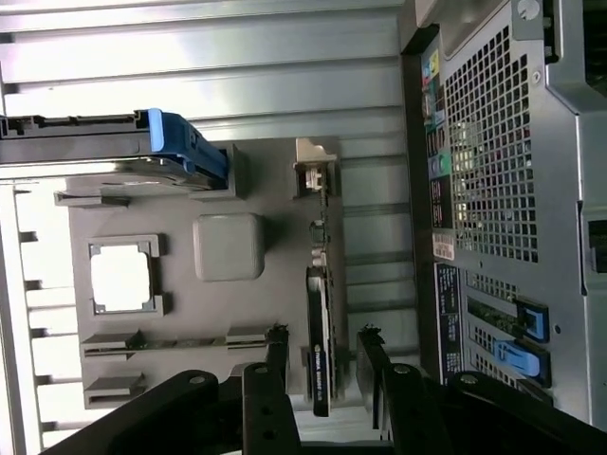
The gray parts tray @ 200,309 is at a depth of 303 millimeters.
